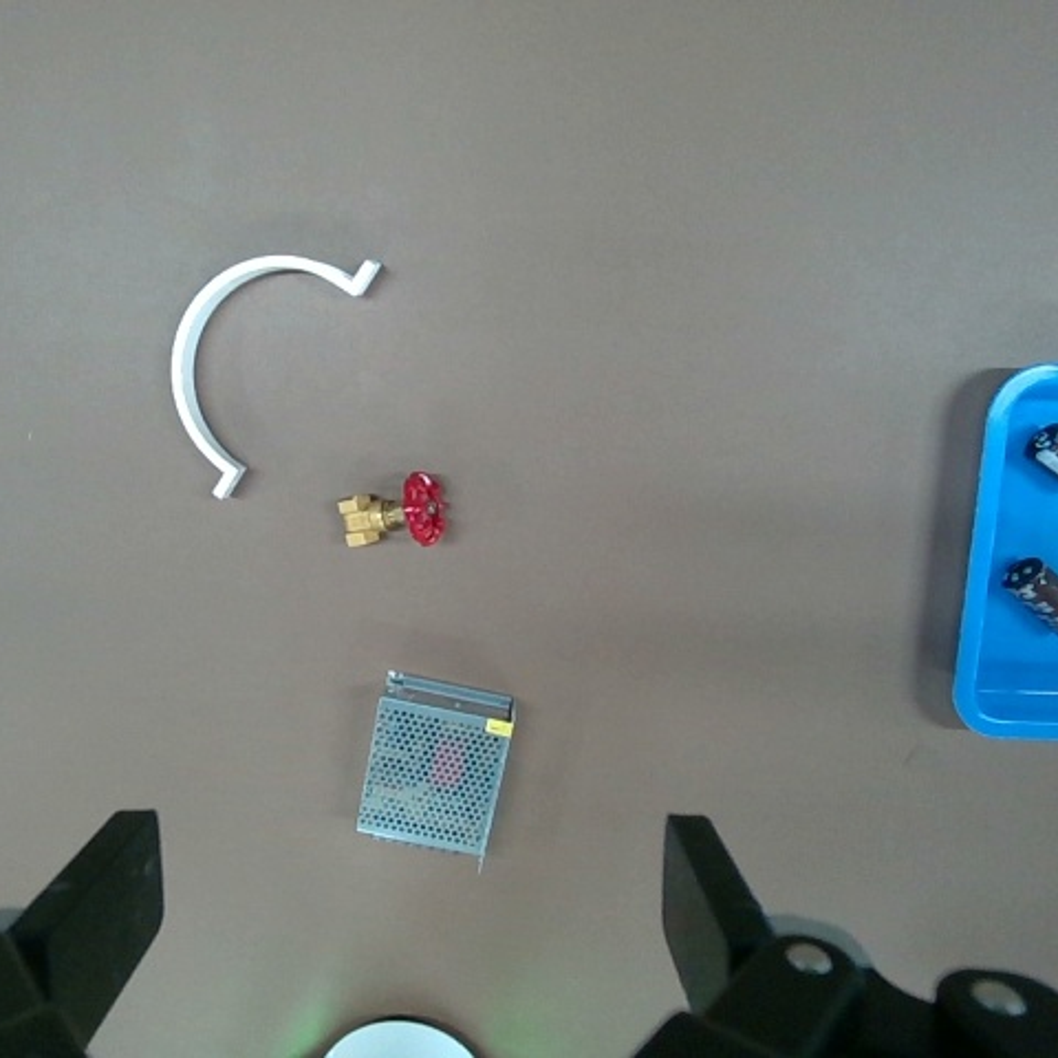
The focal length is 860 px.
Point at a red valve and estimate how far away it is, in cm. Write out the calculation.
Location: (426, 505)
Endpoints: (425, 472), (425, 545)
Apparent size = 545 − 472 = 73 px
True size ≈ 5.0 cm
Distance = focal length × true size / apparent size = 860 × 5.0 / 73 = 58.9 cm
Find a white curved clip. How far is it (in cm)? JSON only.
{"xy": [206, 303], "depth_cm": 59.2}
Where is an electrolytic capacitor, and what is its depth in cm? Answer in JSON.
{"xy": [1034, 583], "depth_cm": 58.7}
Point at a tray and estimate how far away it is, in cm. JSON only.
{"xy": [1023, 684], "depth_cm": 62.6}
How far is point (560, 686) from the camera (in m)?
0.650
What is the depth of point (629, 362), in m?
0.604
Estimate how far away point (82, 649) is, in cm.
66.3
